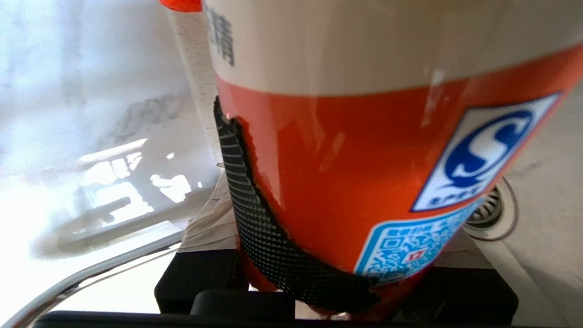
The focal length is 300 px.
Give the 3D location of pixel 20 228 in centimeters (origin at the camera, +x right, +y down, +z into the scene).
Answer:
(-36.0, 8.0, 38.7)

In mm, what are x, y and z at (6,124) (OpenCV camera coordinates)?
(-343, -52, 351)

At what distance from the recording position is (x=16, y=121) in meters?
0.353

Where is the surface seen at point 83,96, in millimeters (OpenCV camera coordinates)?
(-262, -90, 366)

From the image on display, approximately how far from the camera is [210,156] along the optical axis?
445 mm

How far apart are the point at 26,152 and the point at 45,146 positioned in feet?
0.070

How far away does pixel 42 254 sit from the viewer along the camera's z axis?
404mm

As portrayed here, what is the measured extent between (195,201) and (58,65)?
241mm

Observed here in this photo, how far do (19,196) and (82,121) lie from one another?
0.128m

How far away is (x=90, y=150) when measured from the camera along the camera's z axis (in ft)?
1.272

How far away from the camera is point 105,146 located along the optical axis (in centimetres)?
39.2

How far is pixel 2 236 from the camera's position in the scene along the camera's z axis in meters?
0.383

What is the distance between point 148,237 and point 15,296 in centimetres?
19.3

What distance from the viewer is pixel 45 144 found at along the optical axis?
14.55 inches

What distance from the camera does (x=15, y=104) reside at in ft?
1.141

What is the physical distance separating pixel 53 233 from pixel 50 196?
5.5 cm

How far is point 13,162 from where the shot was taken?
1.195 ft

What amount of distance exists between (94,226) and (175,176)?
0.133 metres
